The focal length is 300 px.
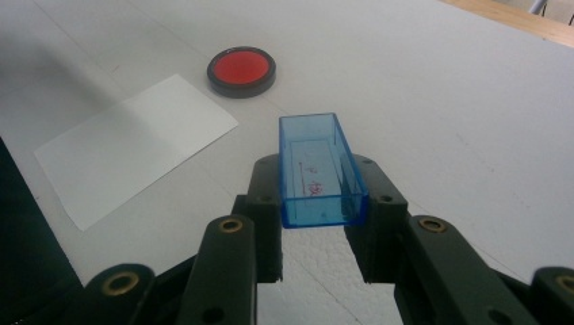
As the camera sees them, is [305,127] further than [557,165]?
No

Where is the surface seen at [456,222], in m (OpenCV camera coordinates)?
(0.121, 0.043, 0.207)

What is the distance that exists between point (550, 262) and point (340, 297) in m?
0.14

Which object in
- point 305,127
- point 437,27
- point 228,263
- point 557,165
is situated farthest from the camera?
point 437,27

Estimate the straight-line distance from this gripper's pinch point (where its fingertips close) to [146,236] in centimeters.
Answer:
14.8

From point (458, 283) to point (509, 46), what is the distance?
15.14 inches

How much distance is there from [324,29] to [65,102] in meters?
0.29

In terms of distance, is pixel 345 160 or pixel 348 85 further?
pixel 348 85

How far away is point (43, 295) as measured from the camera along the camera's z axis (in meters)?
0.19

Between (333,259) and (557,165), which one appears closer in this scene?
(333,259)

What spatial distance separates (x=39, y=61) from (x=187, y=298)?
0.40 m

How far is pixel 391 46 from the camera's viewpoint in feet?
1.09

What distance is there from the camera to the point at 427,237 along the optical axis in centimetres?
6.6

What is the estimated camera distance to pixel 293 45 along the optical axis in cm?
33.7

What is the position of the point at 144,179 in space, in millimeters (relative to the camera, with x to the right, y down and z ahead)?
(-112, 14, 232)

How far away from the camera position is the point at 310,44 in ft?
1.11

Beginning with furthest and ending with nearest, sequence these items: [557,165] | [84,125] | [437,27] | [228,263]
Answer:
[437,27] > [84,125] > [557,165] > [228,263]

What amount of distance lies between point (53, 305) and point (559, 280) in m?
0.25

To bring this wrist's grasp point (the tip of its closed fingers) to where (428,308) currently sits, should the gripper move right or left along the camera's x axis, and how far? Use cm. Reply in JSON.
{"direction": "right", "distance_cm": 2.0}

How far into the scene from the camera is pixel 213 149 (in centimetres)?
24.9

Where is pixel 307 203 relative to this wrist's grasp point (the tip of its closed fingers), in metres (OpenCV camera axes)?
(-0.003, 0.005, -0.031)

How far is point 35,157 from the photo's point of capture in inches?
9.68

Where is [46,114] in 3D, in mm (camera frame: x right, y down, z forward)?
(-226, -45, 276)

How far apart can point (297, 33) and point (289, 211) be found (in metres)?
0.32

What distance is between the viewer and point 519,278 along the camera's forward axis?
0.605 feet

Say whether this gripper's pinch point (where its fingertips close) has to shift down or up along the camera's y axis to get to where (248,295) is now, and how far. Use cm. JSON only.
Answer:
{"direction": "down", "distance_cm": 1.7}

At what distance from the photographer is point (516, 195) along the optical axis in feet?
0.72
